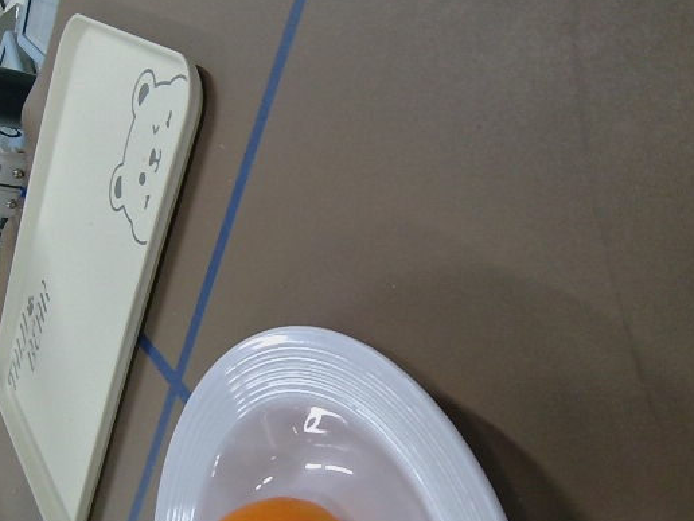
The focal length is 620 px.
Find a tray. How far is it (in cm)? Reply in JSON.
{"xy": [121, 115], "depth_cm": 46.7}
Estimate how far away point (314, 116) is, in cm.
30.2
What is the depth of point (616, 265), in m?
0.19
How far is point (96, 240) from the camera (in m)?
0.49
